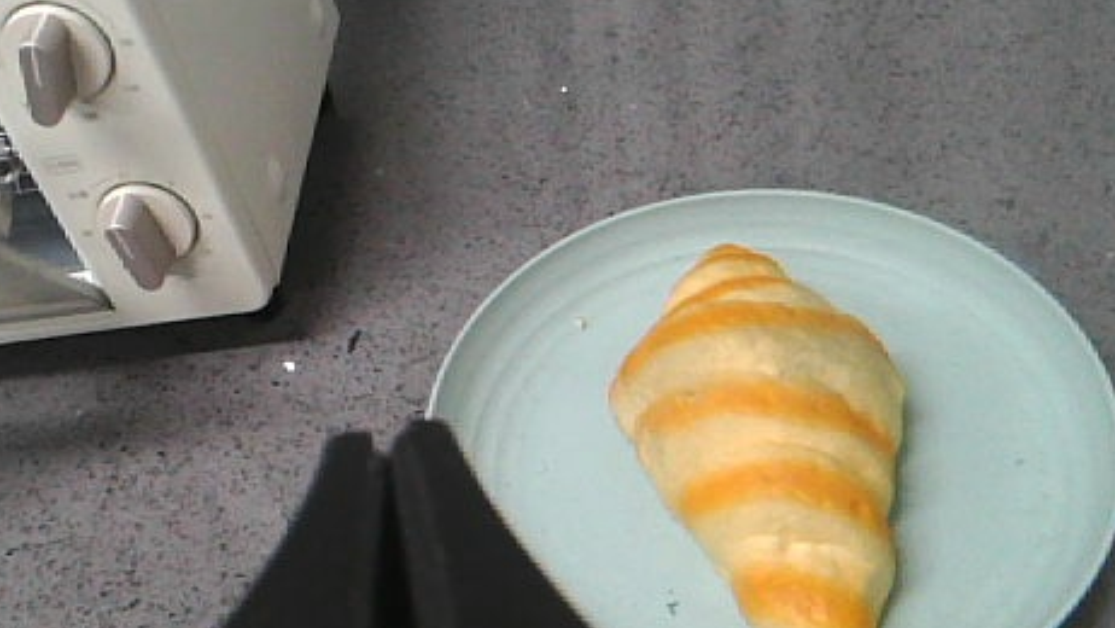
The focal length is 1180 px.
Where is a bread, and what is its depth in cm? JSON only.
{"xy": [773, 450], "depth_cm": 33.0}
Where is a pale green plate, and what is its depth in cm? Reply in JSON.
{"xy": [1014, 365], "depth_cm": 36.9}
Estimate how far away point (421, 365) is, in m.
0.45
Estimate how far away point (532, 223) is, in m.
0.50
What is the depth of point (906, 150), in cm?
46.9
